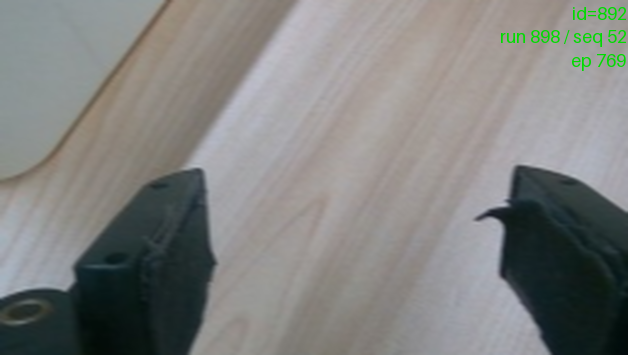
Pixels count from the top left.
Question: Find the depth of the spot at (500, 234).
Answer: ~182 mm

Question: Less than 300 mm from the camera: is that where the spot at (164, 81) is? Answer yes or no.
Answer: Yes

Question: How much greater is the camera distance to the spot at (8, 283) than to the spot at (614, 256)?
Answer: ~100 mm

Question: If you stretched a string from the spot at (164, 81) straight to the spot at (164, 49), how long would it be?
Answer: ~13 mm

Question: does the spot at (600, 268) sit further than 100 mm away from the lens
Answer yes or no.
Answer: No

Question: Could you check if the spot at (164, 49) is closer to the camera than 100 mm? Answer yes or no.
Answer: No

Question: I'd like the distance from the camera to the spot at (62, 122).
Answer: ~180 mm

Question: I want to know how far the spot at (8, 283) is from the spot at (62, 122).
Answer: ~57 mm

